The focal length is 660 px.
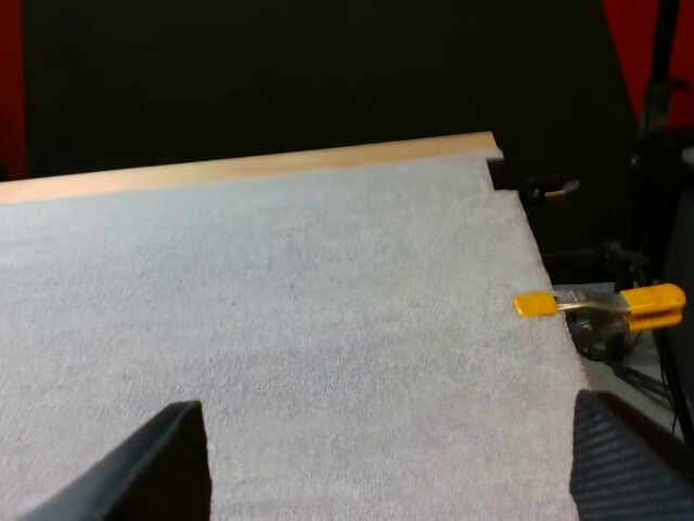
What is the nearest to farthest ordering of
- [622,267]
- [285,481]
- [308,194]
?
[285,481], [308,194], [622,267]

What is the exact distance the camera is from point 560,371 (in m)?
0.505

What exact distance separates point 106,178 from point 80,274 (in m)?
0.178

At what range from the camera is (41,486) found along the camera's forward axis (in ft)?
1.545

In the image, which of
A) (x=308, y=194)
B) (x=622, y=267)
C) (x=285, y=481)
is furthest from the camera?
(x=622, y=267)

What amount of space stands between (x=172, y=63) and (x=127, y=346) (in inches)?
27.89

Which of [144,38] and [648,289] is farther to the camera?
[144,38]

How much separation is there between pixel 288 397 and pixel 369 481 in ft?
0.312

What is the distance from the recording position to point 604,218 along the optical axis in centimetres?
121.1

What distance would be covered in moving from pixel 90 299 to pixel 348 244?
249 millimetres

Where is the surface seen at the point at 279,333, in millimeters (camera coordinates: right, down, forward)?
(-65, 54, 562)

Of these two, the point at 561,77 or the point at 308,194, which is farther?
the point at 561,77

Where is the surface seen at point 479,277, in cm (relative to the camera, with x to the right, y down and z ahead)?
(11.1, 0.6, 58.6)

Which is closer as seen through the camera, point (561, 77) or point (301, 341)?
point (301, 341)

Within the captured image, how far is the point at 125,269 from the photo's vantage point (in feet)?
2.143

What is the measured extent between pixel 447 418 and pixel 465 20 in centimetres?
83.9

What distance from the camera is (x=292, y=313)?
1.903 feet

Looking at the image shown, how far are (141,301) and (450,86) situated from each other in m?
0.715

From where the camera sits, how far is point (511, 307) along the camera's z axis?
1.824 ft

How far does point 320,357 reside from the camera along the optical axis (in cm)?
53.7

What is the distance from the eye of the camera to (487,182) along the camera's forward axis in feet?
2.259

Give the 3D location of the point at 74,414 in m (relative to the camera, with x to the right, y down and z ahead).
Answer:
(-0.219, 0.112, 0.520)

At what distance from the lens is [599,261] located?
121.8cm
